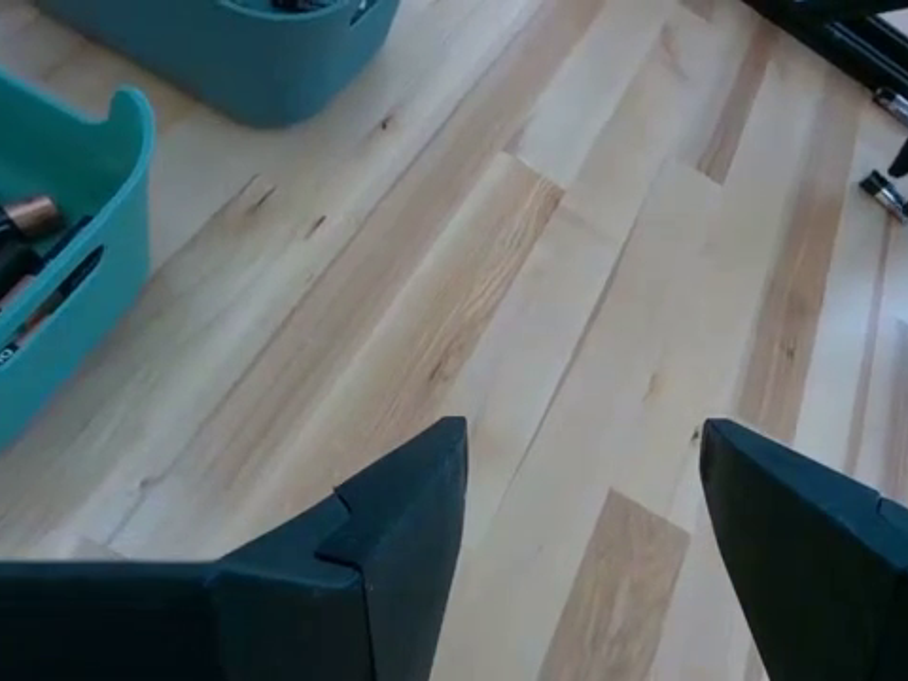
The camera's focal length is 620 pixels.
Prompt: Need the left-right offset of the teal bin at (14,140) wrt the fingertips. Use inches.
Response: Left by 8.3 in.

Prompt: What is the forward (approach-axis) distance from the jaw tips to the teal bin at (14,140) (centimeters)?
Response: Around 15.0 cm.

